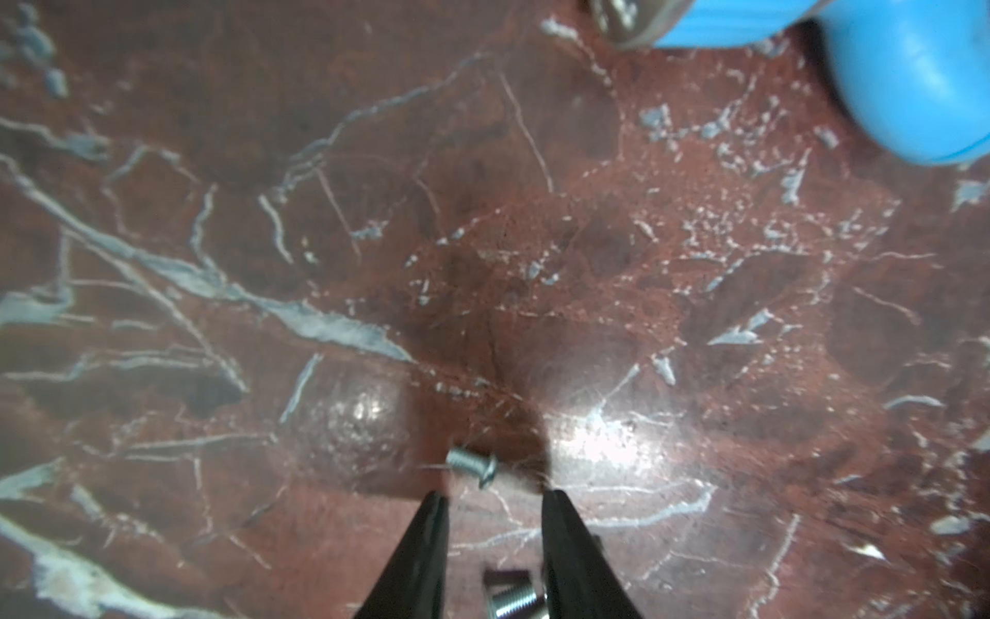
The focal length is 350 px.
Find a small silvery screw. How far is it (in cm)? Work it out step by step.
Location: (462, 460)
Edge pixels: (453, 447), (493, 476)
Size in the image = sqrt((493 - 453)^2 + (476 - 447)^2) = 49 px
Actual size ≈ 1.4 cm
Depth = focal length * actual size / size in the image = 350 * 1.4 / 49 = 10.0 cm
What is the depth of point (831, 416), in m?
0.10
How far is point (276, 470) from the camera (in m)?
0.10
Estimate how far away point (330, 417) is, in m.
0.09
